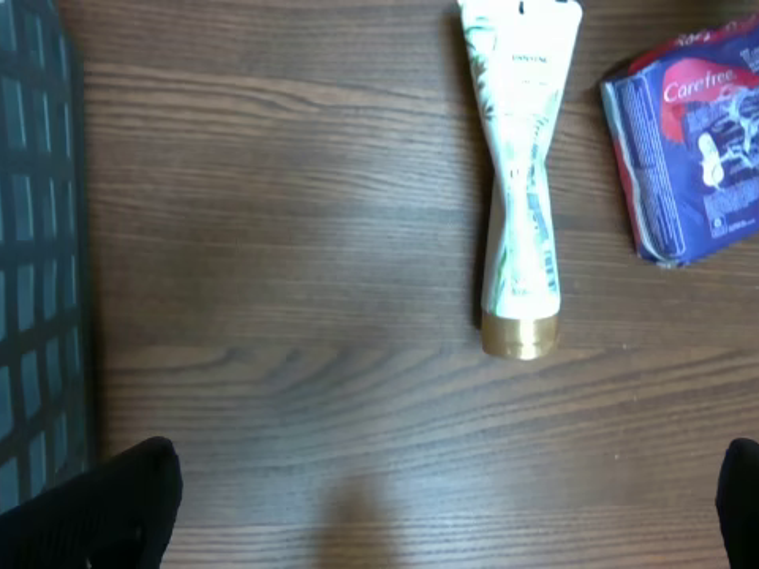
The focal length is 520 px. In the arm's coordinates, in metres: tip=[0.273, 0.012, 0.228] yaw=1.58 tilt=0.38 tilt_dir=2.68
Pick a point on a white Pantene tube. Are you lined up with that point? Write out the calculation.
White Pantene tube: pixel (521, 32)
Going straight down, the gripper lands at: (371, 294)
Error right in the image ≈ 0.080 m
Error up in the image ≈ 0.150 m
Image right, in the arm's axes = (cos(yaw), sin(yaw)) = (cos(1.58), sin(1.58)) = (-0.009, 1.000)
Image up, in the arm's axes = (-sin(yaw), cos(yaw)) = (-1.000, -0.009)
Move = error right · image right + error up · image up = 0.080 · (-0.009, 1.000) + 0.150 · (-1.000, -0.009) = (-0.151, 0.079) m
Goal = tip + move = (0.273, 0.012) + (-0.151, 0.079) = (0.122, 0.091) m
Length of the move = √((-0.151)² + 0.079²) = 0.170 m
Lined up (within 0.02 m)? 0.170 ≥ 0.02, so no
